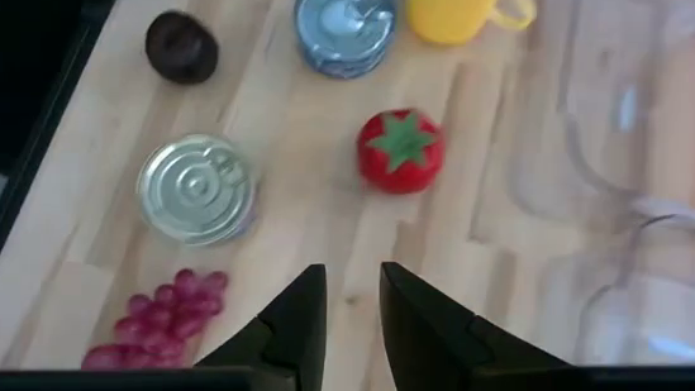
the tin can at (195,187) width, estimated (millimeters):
83
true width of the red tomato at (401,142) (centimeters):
6.2
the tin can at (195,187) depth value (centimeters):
30.2
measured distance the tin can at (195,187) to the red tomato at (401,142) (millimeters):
152
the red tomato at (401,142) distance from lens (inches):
11.3
